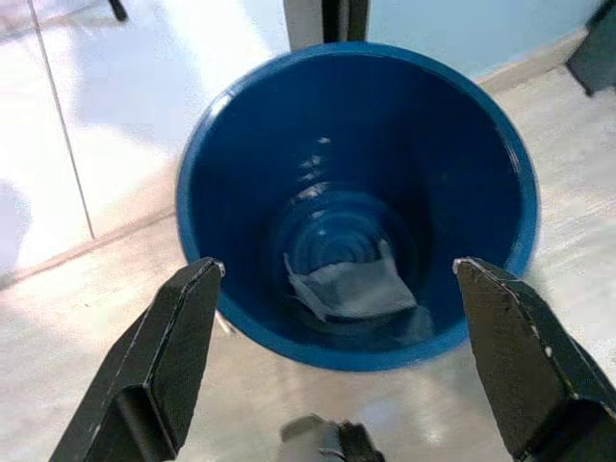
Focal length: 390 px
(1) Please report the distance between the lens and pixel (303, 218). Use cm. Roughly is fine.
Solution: 62 centimeters
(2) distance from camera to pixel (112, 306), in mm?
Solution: 629 millimeters
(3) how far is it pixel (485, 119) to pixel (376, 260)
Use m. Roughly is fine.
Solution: 0.29 meters
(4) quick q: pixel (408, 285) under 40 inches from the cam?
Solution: yes
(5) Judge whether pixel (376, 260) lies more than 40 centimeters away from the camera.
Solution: yes
